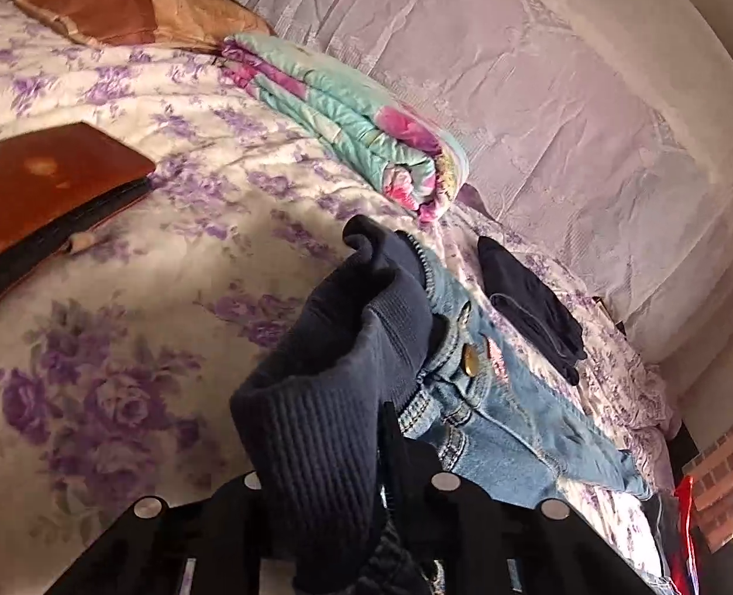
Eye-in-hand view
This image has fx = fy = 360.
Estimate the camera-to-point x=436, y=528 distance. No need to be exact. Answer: It's about 7 centimeters away.
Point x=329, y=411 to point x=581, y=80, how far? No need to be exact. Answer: approx 98 centimeters
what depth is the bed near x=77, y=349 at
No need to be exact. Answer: The bed near x=77, y=349 sits about 9 centimeters away.
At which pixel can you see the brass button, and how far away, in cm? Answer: x=469, y=362, 18 centimeters
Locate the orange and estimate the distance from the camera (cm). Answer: This image doesn't seem to have an orange in it.
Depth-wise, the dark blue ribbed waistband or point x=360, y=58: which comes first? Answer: It looks like the dark blue ribbed waistband is nearer.
